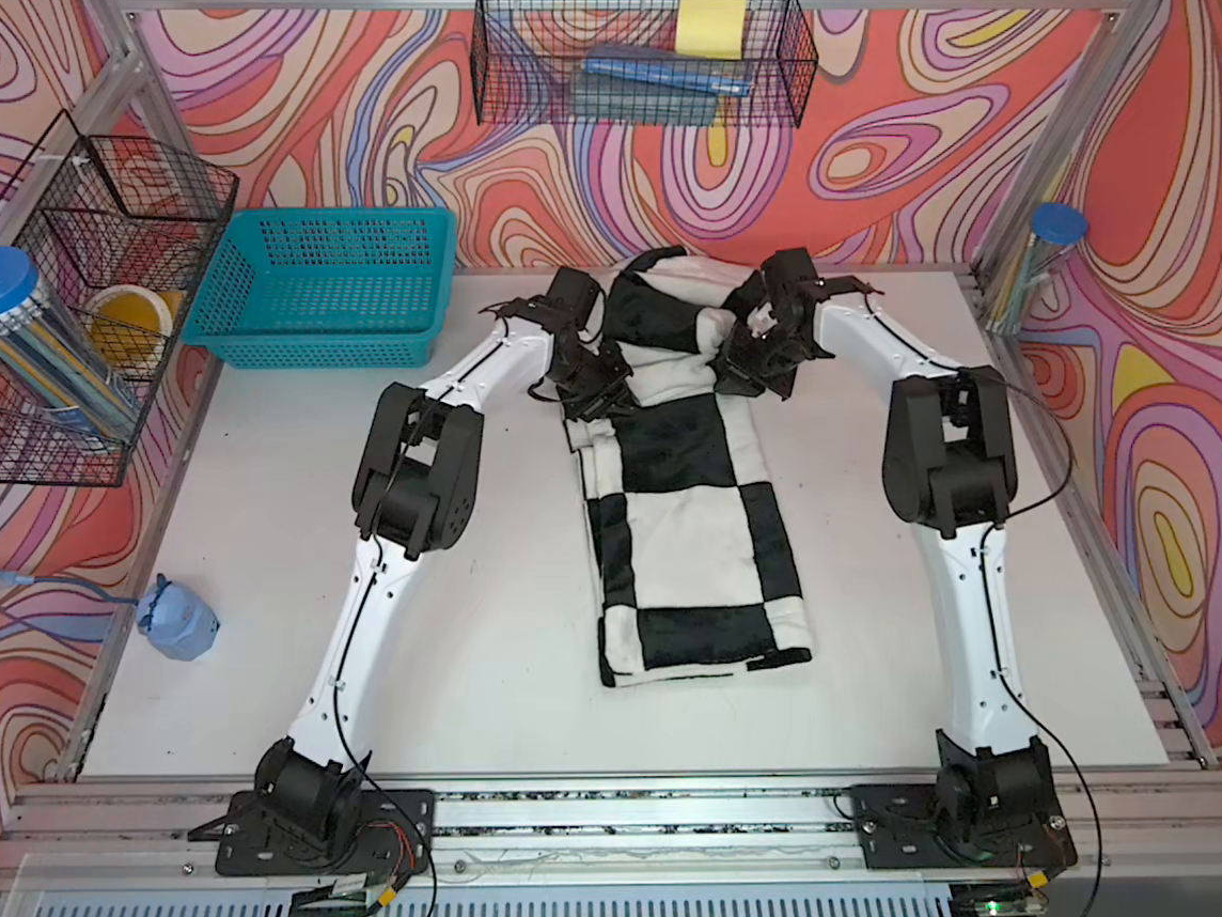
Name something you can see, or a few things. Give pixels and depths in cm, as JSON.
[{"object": "teal plastic basket", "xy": [301, 289], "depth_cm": 120.9}, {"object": "clear tube of pencils", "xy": [1055, 229], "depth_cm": 105.4}, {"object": "aluminium front rail", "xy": [752, 851], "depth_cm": 74.2}]
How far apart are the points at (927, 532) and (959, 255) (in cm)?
74.1
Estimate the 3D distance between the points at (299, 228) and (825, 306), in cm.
78.2
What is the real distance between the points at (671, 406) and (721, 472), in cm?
11.6
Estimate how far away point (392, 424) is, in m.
0.67
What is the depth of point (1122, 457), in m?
0.96
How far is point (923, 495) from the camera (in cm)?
65.1
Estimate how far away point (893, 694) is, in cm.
85.1
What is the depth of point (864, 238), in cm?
122.7
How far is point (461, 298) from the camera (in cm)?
126.8
